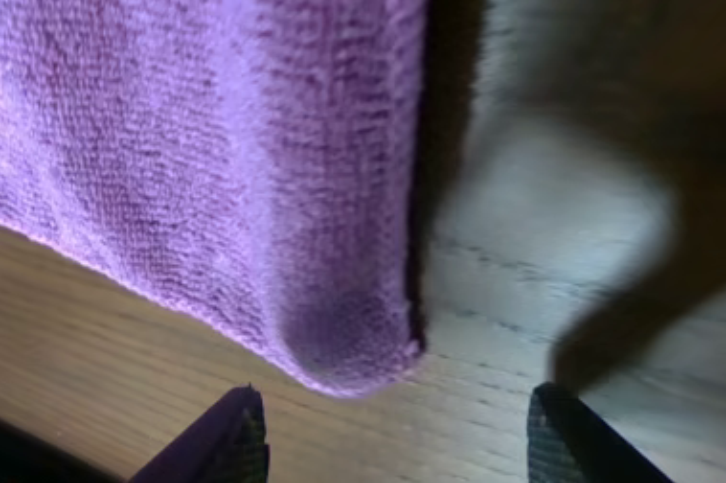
**Do I correct left or right to get aligned with the cloth seen at (102, 43)?
A) left
B) right**
A

**If we only count the gripper's forward direction, how far is the cloth seen at (102, 43) from the fingertips?
A) 30 mm
B) 65 mm
C) 14 mm
D) 141 mm**
A

**What's the vertical misalignment between the gripper heading and the cloth seen at (102, 43), seen in the wrist cam?
A) 53 mm up
B) 53 mm down**
A

